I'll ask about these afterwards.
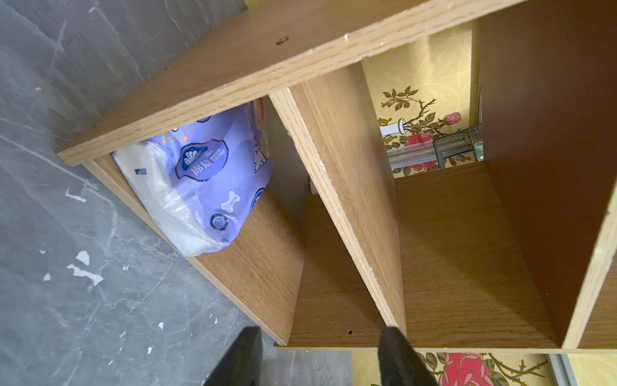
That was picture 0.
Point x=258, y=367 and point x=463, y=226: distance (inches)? Approx. 14.3 inches.
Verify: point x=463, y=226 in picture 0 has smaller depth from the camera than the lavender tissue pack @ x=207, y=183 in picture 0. No.
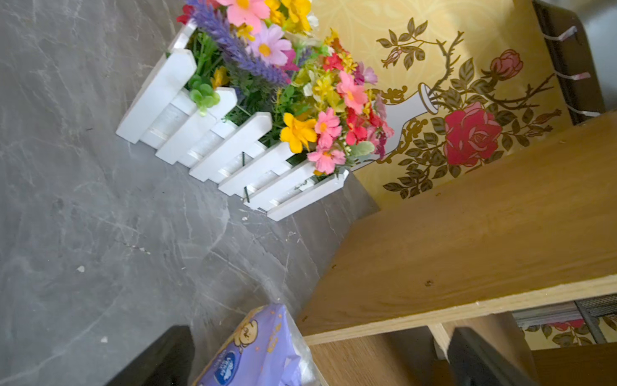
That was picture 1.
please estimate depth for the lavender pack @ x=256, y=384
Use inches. Approx. 9.2 inches.
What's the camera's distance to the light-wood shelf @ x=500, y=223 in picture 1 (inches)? Approx. 10.4 inches.
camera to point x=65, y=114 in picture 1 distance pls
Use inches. Approx. 9.4 inches.
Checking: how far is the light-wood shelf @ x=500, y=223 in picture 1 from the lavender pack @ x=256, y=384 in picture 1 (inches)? Approx. 10.0 inches.
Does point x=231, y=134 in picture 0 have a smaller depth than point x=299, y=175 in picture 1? Yes.
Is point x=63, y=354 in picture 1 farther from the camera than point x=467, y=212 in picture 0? No.
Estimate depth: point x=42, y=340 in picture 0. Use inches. Approx. 6.9 inches.
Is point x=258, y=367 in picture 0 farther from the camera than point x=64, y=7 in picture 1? No.
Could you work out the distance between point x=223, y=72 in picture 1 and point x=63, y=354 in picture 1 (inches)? Approx. 8.3 inches.
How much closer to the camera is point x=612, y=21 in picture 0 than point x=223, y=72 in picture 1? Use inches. 4.4 inches.
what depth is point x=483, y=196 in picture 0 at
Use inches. Approx. 15.6 inches.
